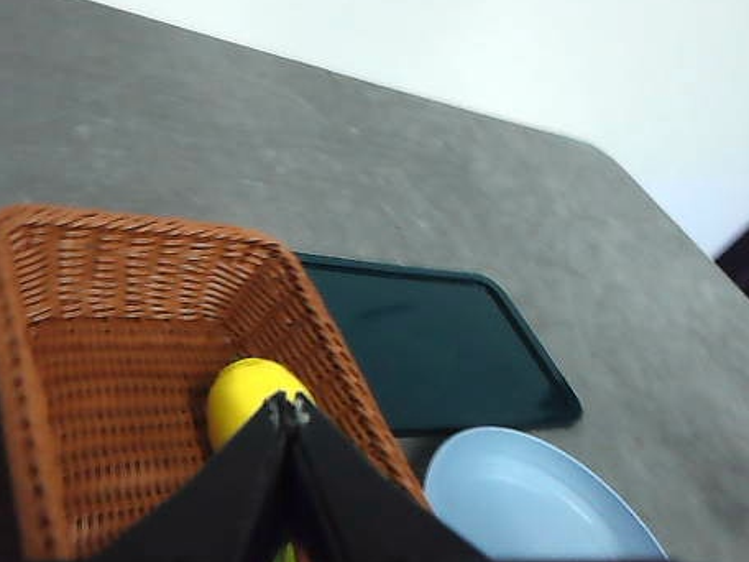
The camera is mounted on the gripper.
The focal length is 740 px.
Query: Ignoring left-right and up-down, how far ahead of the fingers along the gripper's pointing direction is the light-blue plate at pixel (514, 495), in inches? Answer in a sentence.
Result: The remaining forward travel before the fingers are even with the light-blue plate at pixel (514, 495) is 11.8 in.
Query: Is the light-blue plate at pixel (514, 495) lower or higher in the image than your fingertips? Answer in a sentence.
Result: The light-blue plate at pixel (514, 495) is lower in the image.
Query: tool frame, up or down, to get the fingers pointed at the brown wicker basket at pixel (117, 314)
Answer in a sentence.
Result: To aim directly at the brown wicker basket at pixel (117, 314), the end effector must shift, in its own frame, down.
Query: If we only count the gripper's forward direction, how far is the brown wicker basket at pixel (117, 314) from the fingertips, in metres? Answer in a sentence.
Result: In the gripper's forward direction, the gap from the tips to the brown wicker basket at pixel (117, 314) measures 0.287 m.
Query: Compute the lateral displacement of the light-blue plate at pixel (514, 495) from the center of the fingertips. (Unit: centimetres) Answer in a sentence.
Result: The horizontal offset in the image from the tool tip to the light-blue plate at pixel (514, 495) is 15.1 cm right.
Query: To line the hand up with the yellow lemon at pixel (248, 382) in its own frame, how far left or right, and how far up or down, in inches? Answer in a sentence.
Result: The in-plane displacement from the gripper axis to the yellow lemon at pixel (248, 382) amounts to 0.8 in left and 4.5 in down.
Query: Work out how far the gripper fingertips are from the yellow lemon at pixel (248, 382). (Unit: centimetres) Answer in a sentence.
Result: The straight-line distance between the gripper tips and the yellow lemon at pixel (248, 382) is 24.5 cm.
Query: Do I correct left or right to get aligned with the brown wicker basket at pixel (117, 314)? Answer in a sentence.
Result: Horizontally, the brown wicker basket at pixel (117, 314) is offset from the gripper to the left.
